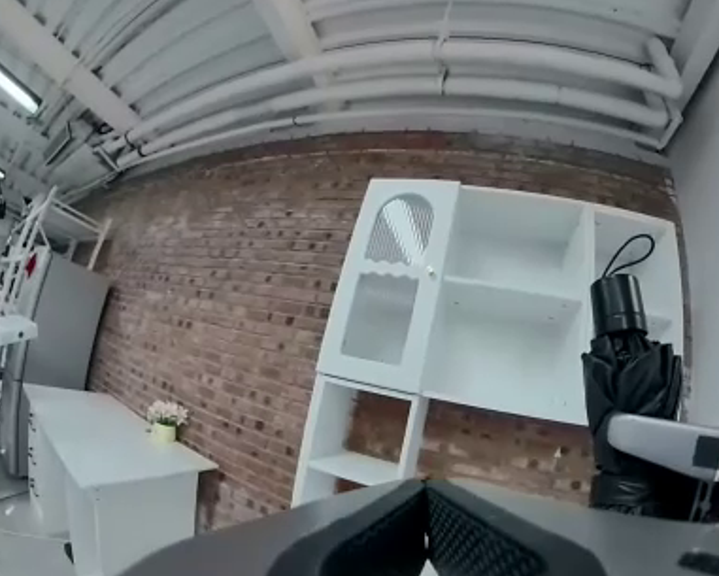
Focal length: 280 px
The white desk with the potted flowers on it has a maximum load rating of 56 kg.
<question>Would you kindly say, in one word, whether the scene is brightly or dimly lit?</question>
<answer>Brightly</answer>
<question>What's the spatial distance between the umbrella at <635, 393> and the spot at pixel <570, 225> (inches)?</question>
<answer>Roughly 33.2 in</answer>
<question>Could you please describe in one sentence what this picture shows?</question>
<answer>A wide-angle, tilted view of a room with a brick wall, white shelving with a glass-paned door, a white desk with a small potted plant, and a folded black umbrella on the right, with dark gripper fingers at the bottom edge.</answer>
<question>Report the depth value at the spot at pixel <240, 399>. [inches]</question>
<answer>Roughly 46.2 in</answer>
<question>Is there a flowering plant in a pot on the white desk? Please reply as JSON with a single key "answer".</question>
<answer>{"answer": "yes"}</answer>
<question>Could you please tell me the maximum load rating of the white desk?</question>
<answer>56 kg</answer>
